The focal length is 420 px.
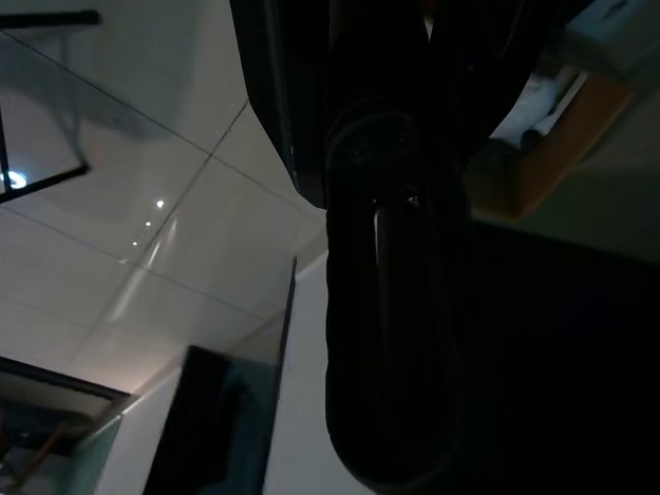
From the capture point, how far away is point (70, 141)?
936 millimetres

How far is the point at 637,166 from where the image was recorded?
2.954 feet

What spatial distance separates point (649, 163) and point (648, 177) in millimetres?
41

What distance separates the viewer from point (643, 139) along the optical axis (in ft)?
2.814

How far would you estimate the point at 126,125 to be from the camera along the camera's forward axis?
2.953ft

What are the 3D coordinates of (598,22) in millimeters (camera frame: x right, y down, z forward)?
(440, -369, 690)

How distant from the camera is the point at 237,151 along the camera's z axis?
938 mm

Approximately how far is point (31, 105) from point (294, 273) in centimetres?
69.2

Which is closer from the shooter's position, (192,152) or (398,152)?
(398,152)

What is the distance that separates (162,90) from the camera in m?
0.843

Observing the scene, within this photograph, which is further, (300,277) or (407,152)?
(300,277)

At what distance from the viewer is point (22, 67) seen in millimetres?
821

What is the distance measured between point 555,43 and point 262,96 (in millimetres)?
727

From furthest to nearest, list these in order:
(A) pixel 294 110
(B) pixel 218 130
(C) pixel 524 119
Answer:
(B) pixel 218 130 → (C) pixel 524 119 → (A) pixel 294 110

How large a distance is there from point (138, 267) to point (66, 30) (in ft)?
2.237

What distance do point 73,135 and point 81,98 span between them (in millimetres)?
102

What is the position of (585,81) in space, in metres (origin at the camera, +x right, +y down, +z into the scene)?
(0.427, -0.277, 0.701)

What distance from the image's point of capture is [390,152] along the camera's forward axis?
7.0 centimetres

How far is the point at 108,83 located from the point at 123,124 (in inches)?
3.43

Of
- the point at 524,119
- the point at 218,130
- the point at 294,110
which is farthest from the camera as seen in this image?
the point at 218,130

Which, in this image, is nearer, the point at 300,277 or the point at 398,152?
the point at 398,152

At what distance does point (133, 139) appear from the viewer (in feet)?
3.045

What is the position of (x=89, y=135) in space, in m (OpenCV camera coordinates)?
(-0.529, -0.246, 0.923)
